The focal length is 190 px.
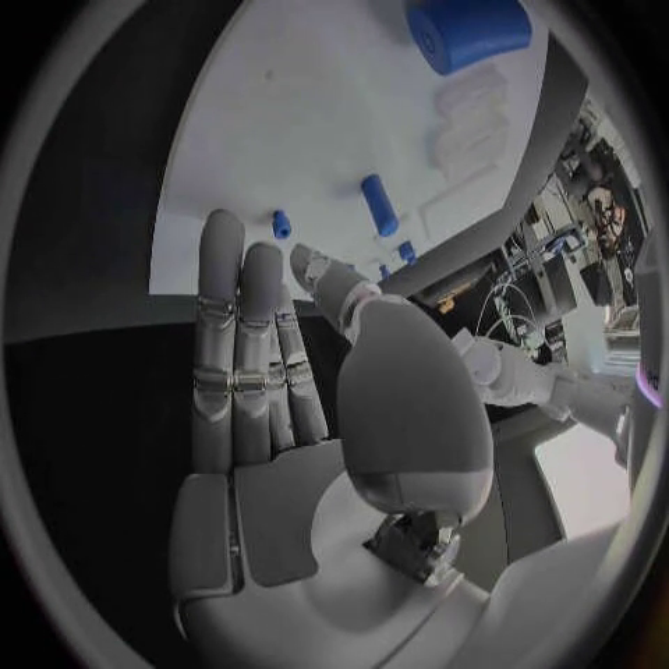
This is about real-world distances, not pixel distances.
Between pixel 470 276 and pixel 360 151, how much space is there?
1578mm

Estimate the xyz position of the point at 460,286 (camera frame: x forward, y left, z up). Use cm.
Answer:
(129.3, -107.3, 31.0)

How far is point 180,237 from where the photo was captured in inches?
4.22

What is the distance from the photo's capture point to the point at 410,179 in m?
0.145

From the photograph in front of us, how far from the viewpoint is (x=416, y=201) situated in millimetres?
178

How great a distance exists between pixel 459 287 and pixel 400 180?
60.97 inches

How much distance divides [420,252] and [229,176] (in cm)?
33.0

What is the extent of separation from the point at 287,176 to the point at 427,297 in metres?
1.511

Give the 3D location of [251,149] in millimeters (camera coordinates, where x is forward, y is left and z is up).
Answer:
(81, 44, 83)

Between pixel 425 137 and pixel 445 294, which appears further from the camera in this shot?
pixel 445 294

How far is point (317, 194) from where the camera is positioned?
0.136m

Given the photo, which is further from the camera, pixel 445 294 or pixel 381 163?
pixel 445 294

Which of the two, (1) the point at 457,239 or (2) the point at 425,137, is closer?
(2) the point at 425,137

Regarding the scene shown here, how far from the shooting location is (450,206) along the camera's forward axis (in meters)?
0.198

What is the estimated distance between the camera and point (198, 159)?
0.069m

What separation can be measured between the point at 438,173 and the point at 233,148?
0.592 feet

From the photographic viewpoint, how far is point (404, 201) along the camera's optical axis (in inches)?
6.88

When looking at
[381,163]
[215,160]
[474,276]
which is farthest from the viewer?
[474,276]

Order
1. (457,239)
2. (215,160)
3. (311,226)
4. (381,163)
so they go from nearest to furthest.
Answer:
(215,160)
(381,163)
(311,226)
(457,239)

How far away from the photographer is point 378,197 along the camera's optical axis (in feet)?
0.390

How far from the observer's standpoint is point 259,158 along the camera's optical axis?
0.088m

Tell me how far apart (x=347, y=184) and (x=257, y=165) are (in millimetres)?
76

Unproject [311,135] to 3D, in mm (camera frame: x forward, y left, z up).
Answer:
(89, 11, 95)
